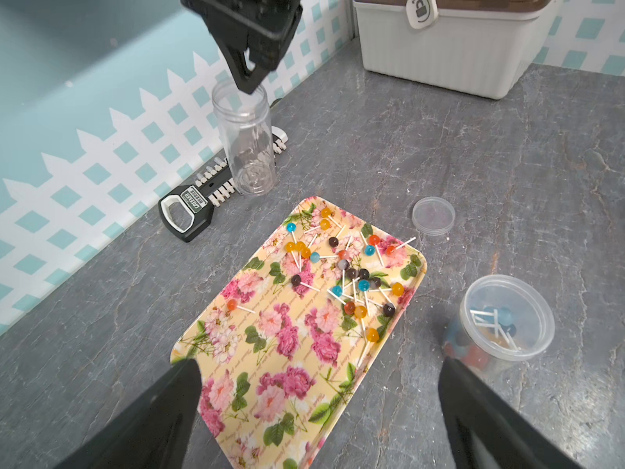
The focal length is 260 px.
Q: Which is closest to the camera between the surface at (323, 429) and the surface at (474, 83)?
A: surface at (323, 429)
Q: depth of the surface at (515, 124)
Report lengths in mm. Leave out the unit.
A: 422
Q: So how far away from us is the surface at (97, 144) in this picture, in mm? Leave out the unit.
A: 466
